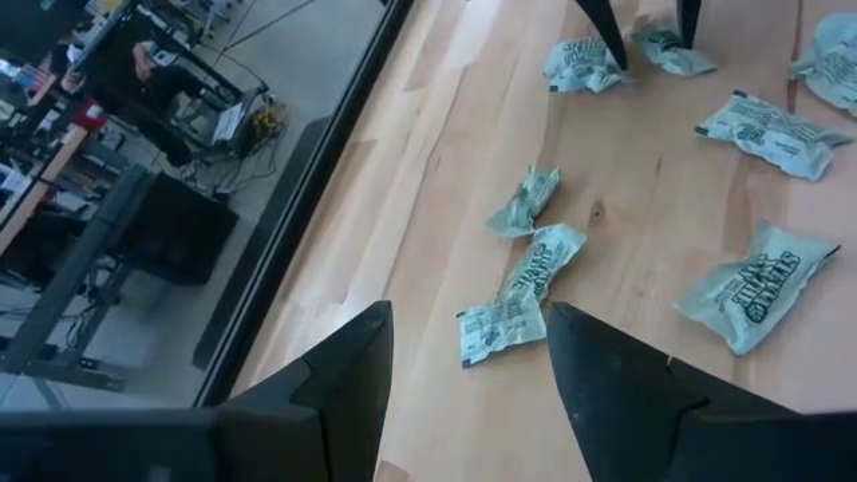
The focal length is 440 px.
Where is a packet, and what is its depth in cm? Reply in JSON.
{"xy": [742, 299], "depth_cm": 17.5}
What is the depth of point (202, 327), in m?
2.147
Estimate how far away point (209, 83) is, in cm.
314.4
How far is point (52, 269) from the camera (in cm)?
232.9
